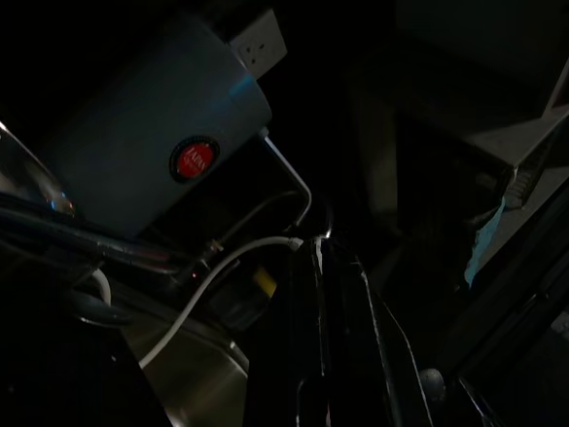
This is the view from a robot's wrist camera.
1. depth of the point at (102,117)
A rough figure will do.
31 cm
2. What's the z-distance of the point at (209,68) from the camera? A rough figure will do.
32 cm
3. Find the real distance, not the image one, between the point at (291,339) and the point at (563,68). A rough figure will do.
63 cm
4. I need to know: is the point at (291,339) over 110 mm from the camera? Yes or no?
no
